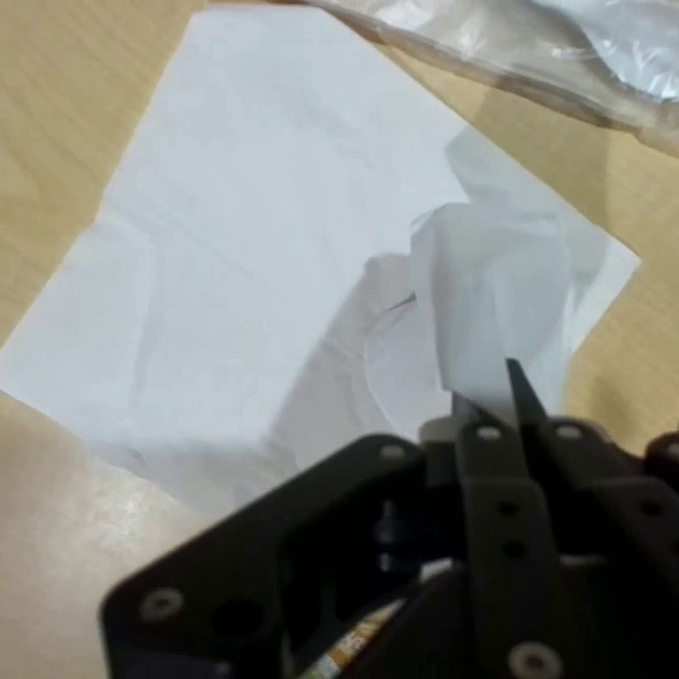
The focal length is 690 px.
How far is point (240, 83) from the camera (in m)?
0.27
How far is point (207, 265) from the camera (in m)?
0.29
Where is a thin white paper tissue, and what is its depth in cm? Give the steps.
Pixel: (190, 352)
Edges: (201, 510), (438, 102)
Span in the image = √((438 - 201)² + (510 - 102)²) = 472 px
Actual span ≈ 20.8 cm
Distance = focal length × actual span / span in the image = 690 × 20.8 / 472 = 30.4 cm
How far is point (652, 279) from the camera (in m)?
0.30
